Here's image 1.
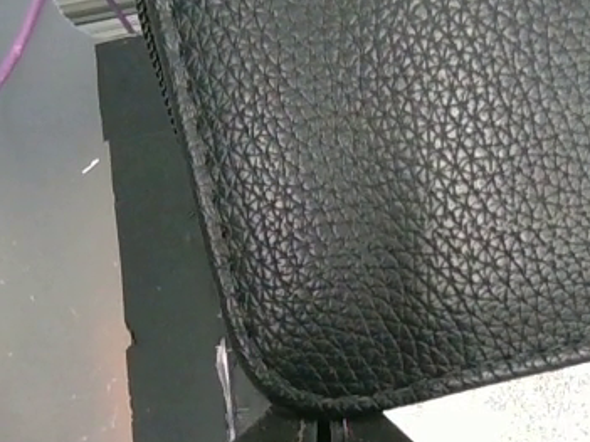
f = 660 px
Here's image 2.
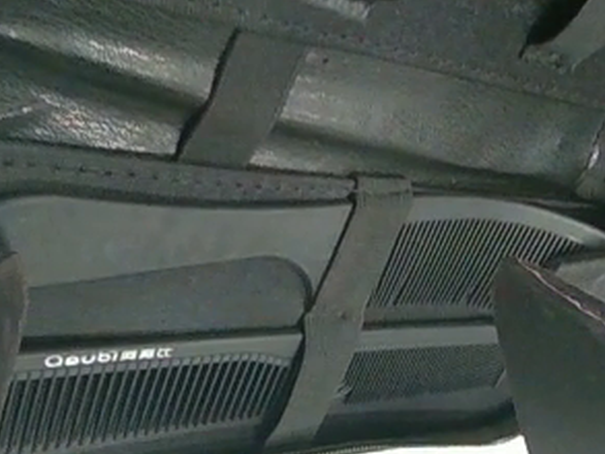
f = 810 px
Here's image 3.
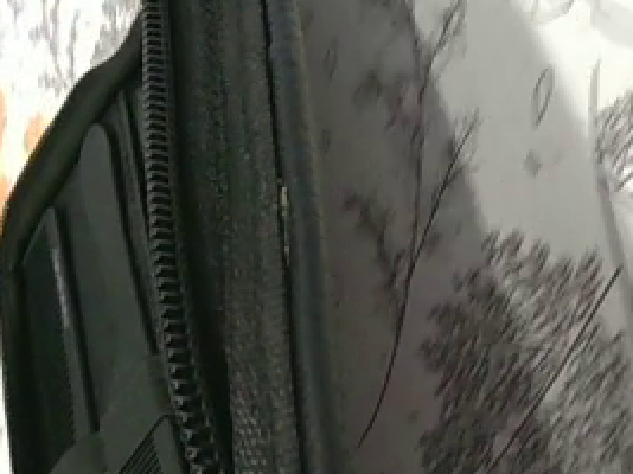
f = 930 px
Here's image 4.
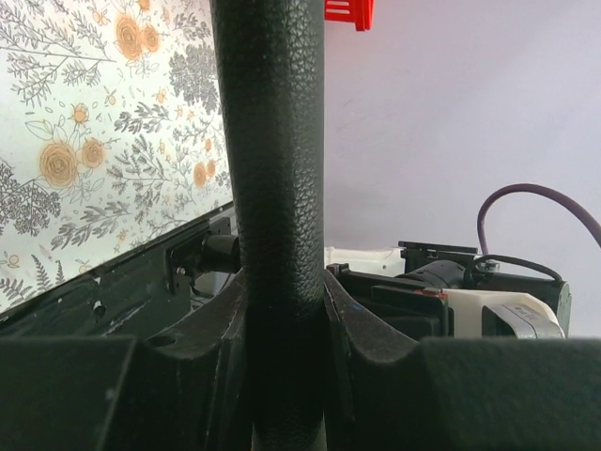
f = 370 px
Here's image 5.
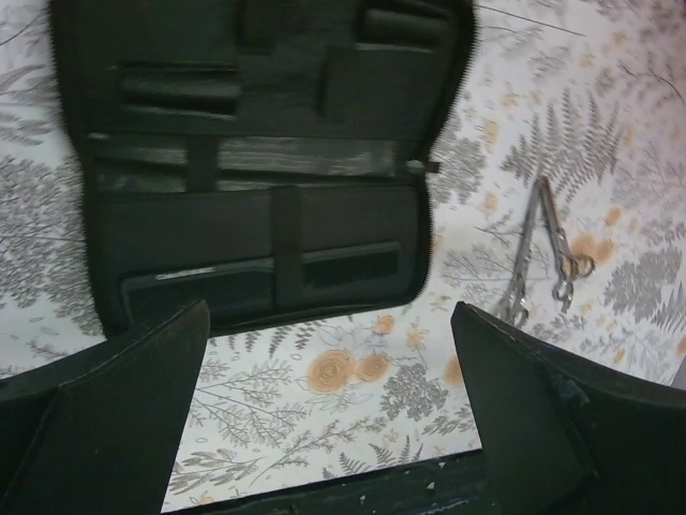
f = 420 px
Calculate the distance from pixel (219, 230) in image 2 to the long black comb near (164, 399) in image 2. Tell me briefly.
0.045 meters or so.

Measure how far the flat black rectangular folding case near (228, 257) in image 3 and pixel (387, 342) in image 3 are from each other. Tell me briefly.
Roughly 0.082 meters in a straight line.

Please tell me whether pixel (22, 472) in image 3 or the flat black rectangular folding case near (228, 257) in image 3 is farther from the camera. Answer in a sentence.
That's pixel (22, 472) in image 3.

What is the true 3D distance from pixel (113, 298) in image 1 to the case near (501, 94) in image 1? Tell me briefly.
approx 0.314 meters

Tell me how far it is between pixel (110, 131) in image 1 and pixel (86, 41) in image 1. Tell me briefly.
About 0.064 meters, straight-line.

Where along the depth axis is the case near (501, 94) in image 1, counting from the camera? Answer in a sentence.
It's about 0.104 meters away.

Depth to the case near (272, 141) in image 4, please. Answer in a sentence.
The camera is 0.075 meters from the case near (272, 141) in image 4.

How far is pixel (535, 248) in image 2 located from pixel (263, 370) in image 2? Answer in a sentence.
That's roughly 0.094 meters.

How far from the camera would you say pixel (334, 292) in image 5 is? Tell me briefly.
0.292 meters or so.

